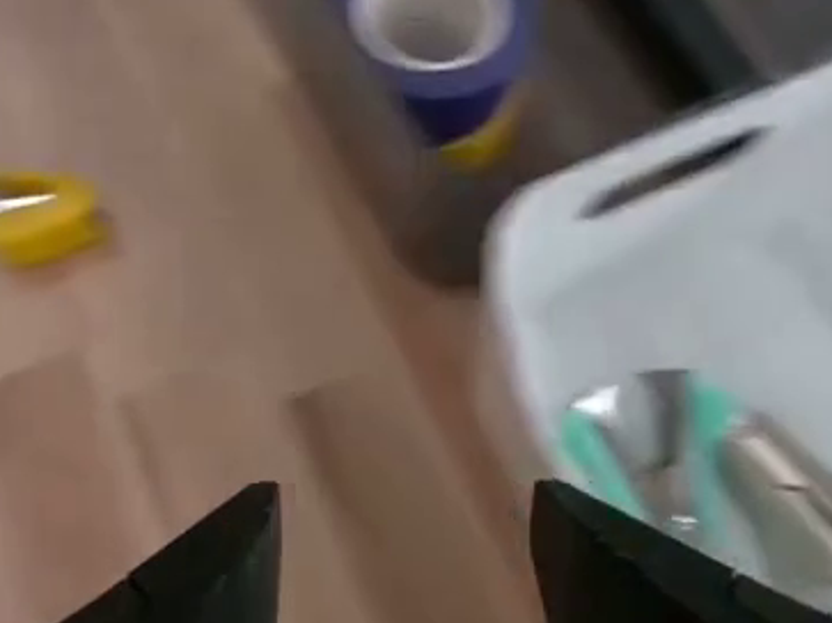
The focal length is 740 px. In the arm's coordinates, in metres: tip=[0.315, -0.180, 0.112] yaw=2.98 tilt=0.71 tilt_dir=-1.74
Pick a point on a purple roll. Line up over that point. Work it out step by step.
Purple roll: at (441, 37)
Where the gripper would land: (380, 581)
Gap right in the picture: about 0.016 m
Gap up in the picture: about 0.151 m
Picture right, in the arm's axes = (cos(yaw), sin(yaw)) = (cos(2.98), sin(2.98)) = (-0.987, 0.161)
Picture up, in the arm's axes = (-sin(yaw), cos(yaw)) = (-0.161, -0.987)
Move = gap right * picture right + gap up * picture up = 0.016 * (-0.987, 0.161) + 0.151 * (-0.161, -0.987) = (-0.040, -0.146) m
Goal = tip + move = (0.315, -0.180) + (-0.040, -0.146) = (0.275, -0.326) m
Length of the move = sqrt((-0.040)^2 + (-0.146)^2) = 0.151 m
Lined up before moving (within 0.02 m)? 0.151 >= 0.02, so no
